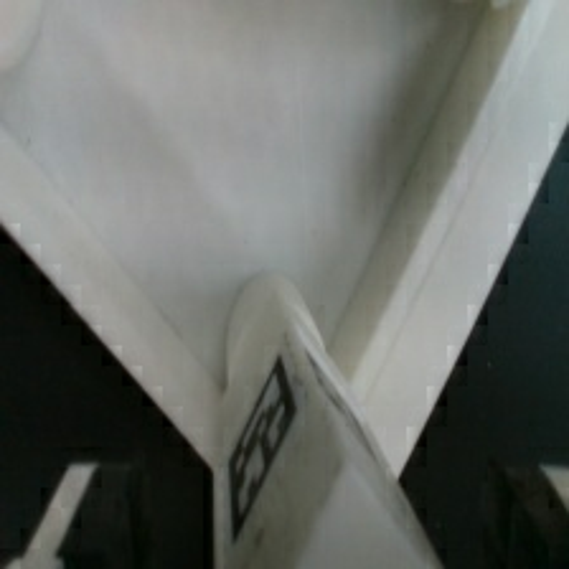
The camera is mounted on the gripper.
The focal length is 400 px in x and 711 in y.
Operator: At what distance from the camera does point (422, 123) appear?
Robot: 15.3 cm.
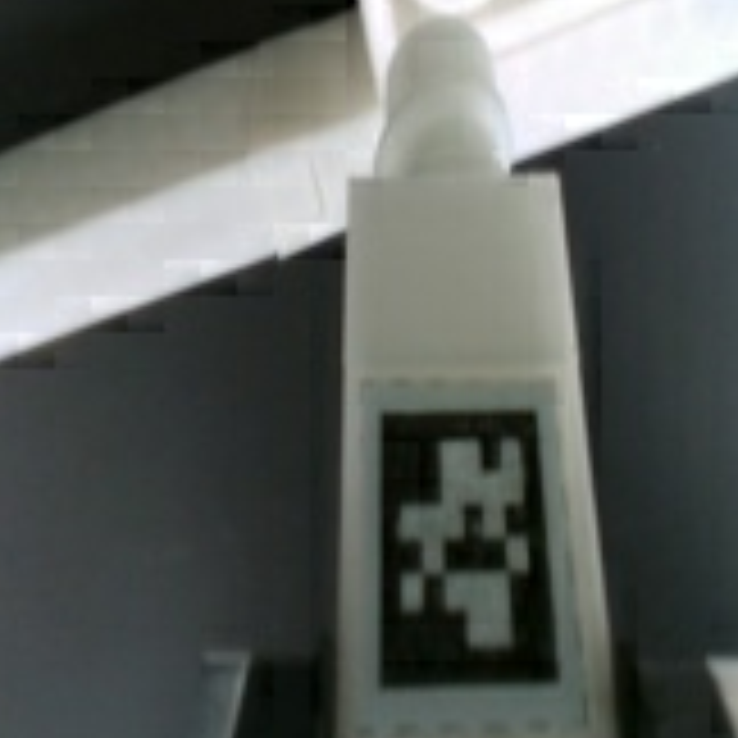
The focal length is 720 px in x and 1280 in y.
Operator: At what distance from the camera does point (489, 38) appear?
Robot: 17.9 cm.
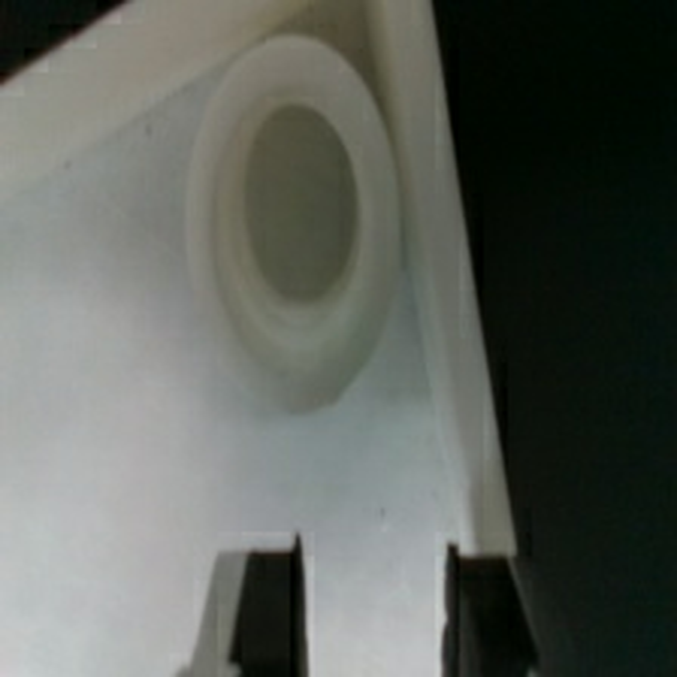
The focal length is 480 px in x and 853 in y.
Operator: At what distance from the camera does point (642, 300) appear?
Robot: 10.9 cm.
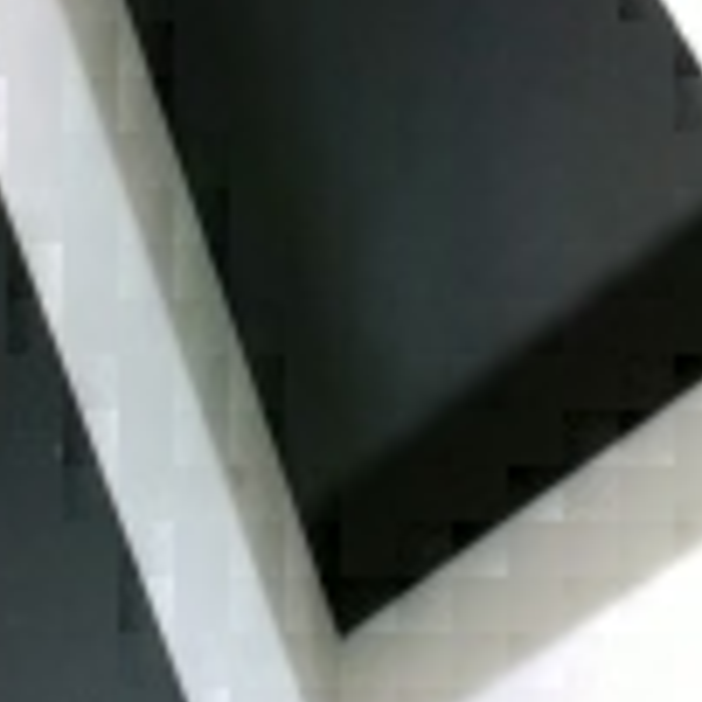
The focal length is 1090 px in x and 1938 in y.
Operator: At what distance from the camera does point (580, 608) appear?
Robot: 20.2 cm.
